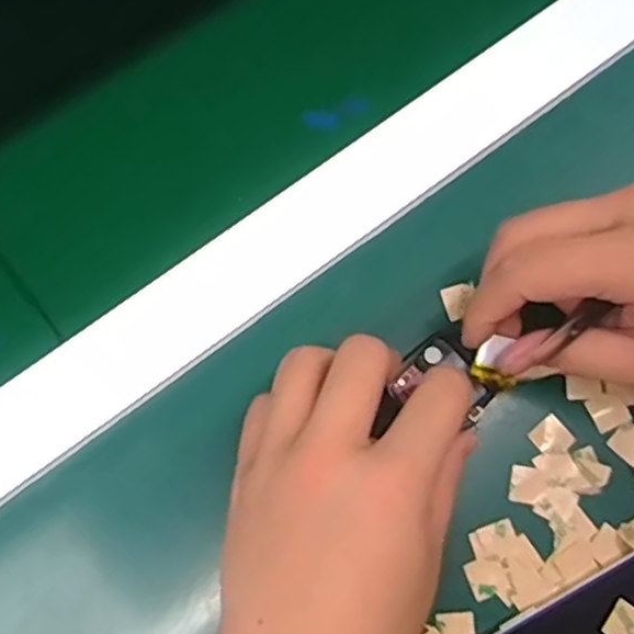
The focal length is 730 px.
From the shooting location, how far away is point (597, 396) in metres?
0.319

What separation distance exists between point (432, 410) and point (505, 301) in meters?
0.053

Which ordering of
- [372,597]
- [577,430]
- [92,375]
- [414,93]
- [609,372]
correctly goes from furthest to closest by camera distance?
[92,375], [414,93], [577,430], [609,372], [372,597]

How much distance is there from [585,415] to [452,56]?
0.625 feet

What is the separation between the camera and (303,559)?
0.235m

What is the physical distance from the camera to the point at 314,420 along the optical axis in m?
0.250

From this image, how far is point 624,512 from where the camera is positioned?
30.8cm

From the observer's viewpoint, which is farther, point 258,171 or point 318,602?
point 258,171

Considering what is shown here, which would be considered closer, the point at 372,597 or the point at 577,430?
the point at 372,597

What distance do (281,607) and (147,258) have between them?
0.564 feet

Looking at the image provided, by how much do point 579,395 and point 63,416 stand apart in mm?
473

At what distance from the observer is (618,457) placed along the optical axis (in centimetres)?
31.4

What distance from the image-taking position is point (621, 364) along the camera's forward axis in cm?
28.4

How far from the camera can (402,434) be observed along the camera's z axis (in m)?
0.242

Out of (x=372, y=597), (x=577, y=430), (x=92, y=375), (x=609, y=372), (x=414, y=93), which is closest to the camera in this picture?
(x=372, y=597)

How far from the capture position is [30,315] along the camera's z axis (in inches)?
12.60

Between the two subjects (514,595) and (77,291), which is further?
(77,291)

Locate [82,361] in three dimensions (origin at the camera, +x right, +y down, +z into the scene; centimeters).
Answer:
(-21.7, 4.2, 67.1)

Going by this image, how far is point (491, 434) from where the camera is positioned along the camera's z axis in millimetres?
313

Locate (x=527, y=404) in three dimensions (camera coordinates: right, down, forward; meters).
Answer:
(0.091, 0.038, 0.317)

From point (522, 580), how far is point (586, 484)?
49 mm

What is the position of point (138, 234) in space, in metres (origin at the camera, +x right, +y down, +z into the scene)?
(-0.083, -0.038, 0.343)

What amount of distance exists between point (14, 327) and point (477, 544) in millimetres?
219
